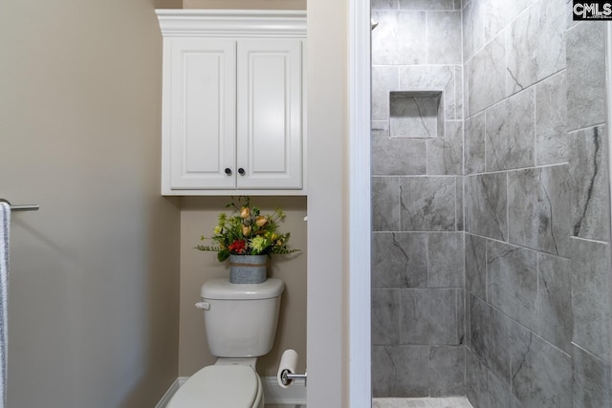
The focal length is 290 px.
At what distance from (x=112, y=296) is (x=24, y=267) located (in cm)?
38

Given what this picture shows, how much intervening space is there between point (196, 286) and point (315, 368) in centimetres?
129

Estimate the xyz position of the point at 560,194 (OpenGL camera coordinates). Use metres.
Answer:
(0.60, 0.02, -0.68)

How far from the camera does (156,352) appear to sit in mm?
1477

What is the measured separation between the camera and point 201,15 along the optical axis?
4.83 feet

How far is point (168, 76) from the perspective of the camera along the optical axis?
151 cm

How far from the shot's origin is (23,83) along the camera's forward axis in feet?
2.63

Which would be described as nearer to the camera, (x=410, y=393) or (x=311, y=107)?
(x=311, y=107)

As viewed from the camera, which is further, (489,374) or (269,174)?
(269,174)

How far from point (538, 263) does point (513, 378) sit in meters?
0.37

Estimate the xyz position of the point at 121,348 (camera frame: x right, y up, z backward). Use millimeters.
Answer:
(-762, -598, -1195)

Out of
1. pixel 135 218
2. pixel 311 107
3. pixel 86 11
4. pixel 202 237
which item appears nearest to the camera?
pixel 311 107

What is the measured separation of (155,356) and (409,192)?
1.47 meters

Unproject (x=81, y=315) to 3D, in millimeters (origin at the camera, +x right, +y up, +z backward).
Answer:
(-775, -387, -998)

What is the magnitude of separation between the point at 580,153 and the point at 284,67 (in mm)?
1296

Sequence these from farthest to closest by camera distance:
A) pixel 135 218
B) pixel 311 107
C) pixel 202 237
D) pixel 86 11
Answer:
pixel 202 237, pixel 135 218, pixel 86 11, pixel 311 107

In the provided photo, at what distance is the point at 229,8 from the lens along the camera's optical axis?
1.75 m

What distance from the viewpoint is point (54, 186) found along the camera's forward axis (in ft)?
2.97

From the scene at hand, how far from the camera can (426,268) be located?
35.6 inches

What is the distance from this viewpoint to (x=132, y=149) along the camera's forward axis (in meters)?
1.29

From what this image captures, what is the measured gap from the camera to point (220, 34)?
59.4 inches

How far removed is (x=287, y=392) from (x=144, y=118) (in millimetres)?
1690

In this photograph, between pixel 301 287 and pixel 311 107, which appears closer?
pixel 311 107
